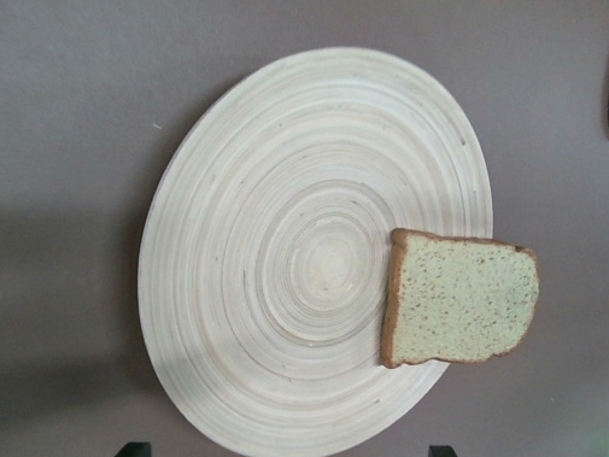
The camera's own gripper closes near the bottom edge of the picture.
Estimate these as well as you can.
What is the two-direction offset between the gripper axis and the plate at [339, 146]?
right by 2.3 centimetres, then up by 14.0 centimetres

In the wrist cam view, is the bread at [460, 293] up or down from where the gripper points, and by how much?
up by 2.9 centimetres

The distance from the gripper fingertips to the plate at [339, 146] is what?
22.7 centimetres

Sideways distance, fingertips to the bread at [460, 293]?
right by 12.7 centimetres

